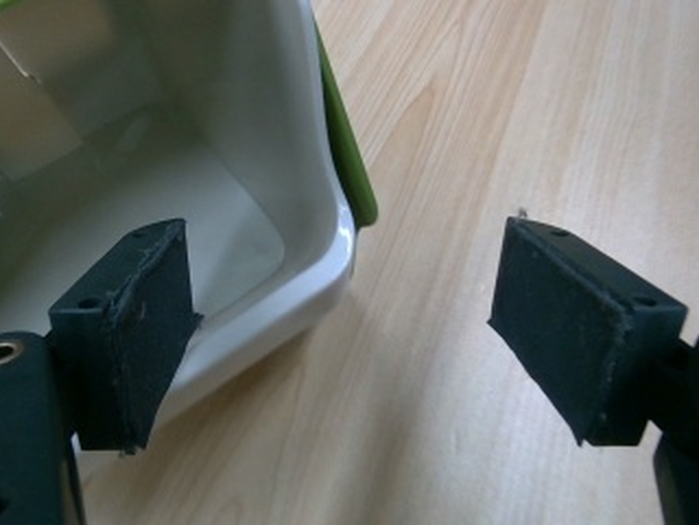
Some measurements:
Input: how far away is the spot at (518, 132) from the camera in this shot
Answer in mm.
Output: About 206 mm.
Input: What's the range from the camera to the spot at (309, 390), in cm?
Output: About 16.4 cm.
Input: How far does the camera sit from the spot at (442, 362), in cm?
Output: About 16.6 cm.
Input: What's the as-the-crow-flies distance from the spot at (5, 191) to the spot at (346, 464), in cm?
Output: About 18.7 cm.
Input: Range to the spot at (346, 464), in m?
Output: About 0.152 m.
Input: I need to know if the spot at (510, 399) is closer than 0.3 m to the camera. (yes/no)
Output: Yes.
